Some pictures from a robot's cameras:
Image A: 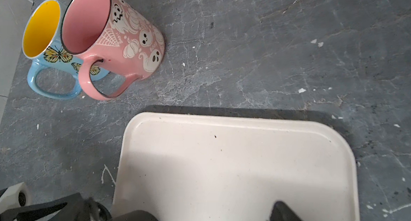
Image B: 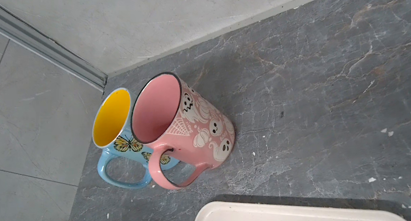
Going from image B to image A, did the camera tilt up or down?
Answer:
down
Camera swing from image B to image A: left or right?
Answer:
right
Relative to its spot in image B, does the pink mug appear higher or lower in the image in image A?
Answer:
higher
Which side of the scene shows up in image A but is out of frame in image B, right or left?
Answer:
right
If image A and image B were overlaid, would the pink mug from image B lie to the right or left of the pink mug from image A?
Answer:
right
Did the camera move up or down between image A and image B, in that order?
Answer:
up
